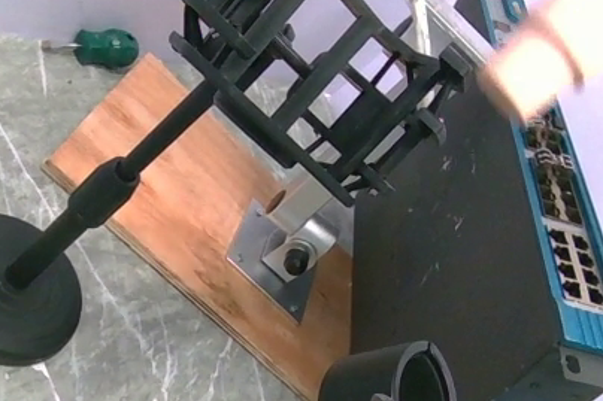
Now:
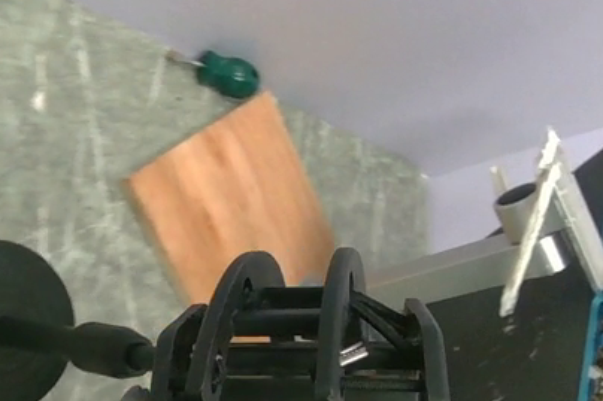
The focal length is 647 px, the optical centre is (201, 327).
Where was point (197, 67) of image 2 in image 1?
[75, 49]
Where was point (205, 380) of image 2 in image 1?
moved
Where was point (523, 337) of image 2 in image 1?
[460, 164]
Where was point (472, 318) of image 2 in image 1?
[413, 179]
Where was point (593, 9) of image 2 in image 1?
out of view
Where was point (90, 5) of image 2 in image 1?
out of view
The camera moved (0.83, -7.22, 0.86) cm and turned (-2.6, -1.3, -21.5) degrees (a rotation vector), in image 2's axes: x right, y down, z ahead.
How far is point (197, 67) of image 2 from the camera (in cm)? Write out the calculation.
Match in image 1: (75, 49)
Lens distortion: small
With the camera's turn undone = (75, 49) rotated by (2.6, 1.3, 21.5) degrees = (205, -10)
Parallax in y = -10 - 67 = -77 px
Pixels from centre = -10 - 327 = -337 px
Depth = (focal length × move down - pixels from centre × move ahead) / parallax = (647 × (-7.22) - (-337) × 0.86) / (-77) = (-4671.34 - (-289.82)) / (-77) = -4381.52 / (-77) = 56.9 cm
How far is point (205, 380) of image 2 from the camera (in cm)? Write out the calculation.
Match in image 1: it moved, so can't triangulate
Depth ≈ 13.7 cm
